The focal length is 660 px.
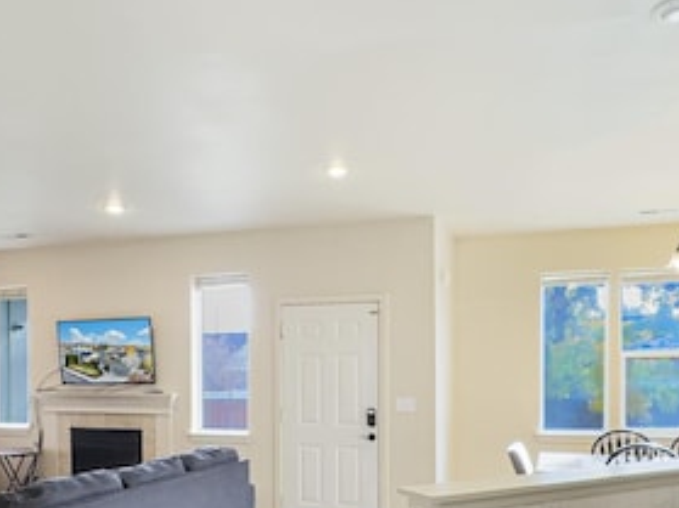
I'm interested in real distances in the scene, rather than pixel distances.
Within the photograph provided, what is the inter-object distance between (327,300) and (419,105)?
267cm

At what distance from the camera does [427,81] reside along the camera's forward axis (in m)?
3.07

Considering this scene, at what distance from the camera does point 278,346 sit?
5821mm

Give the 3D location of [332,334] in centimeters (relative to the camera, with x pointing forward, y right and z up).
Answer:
(567, -6, -72)

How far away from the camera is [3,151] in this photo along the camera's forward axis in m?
4.06

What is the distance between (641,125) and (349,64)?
1638 millimetres

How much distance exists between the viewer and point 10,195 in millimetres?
4957

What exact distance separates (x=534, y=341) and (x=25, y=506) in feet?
14.8

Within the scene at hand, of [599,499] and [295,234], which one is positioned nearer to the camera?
[599,499]

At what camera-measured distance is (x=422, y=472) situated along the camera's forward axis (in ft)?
16.8

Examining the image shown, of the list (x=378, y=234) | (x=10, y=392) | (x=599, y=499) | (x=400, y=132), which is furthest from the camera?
(x=10, y=392)

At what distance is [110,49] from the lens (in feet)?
9.31

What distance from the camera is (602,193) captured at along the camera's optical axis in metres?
4.80

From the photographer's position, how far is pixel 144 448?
608 cm

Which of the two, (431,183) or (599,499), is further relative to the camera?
(431,183)

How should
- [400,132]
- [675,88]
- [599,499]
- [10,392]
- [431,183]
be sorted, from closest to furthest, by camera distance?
[599,499]
[675,88]
[400,132]
[431,183]
[10,392]

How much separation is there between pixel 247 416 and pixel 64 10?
405 cm

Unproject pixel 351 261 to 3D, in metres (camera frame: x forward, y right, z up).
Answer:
(5.73, 0.11, -0.11)

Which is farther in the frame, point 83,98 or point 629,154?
point 629,154

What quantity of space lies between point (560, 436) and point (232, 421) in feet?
9.78

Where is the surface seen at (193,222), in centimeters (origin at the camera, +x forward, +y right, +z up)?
(577, -122, 21)

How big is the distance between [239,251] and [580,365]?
3232 mm

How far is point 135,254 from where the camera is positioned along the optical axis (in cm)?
651
